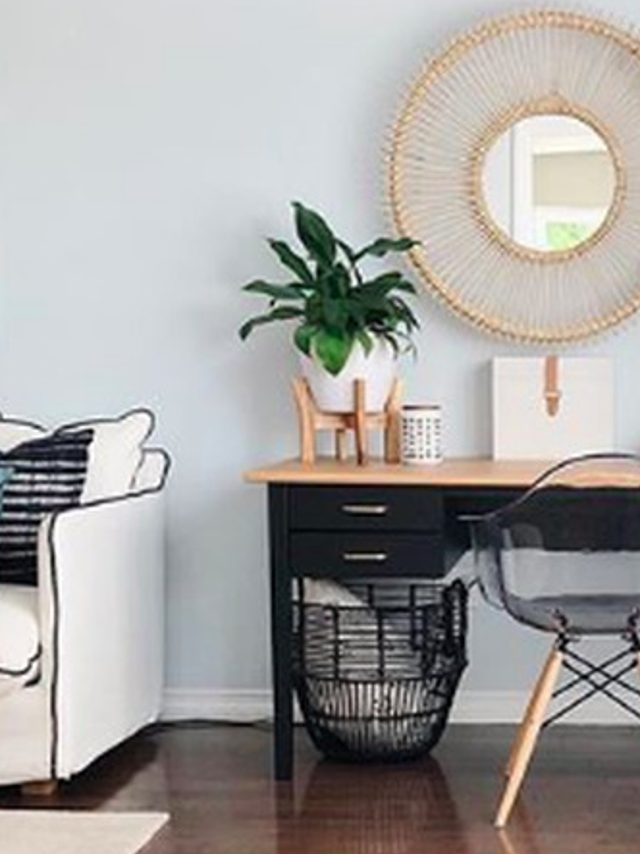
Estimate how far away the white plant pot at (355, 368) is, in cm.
452.0
